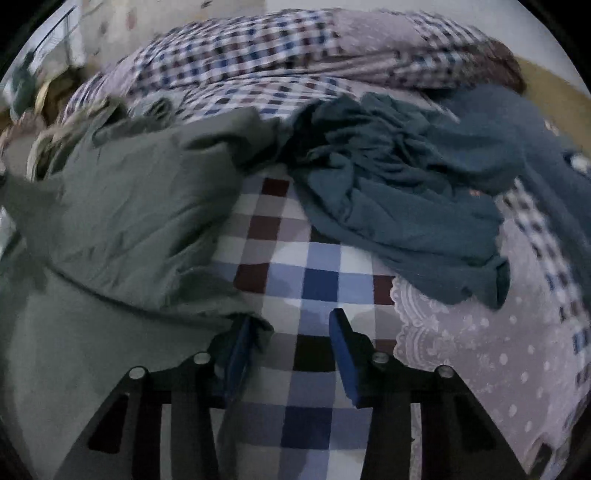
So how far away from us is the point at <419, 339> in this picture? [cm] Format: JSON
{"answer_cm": 12.4}
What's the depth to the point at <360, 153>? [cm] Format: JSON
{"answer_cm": 17.8}
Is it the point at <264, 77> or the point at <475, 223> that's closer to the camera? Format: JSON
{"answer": "point at <475, 223>"}
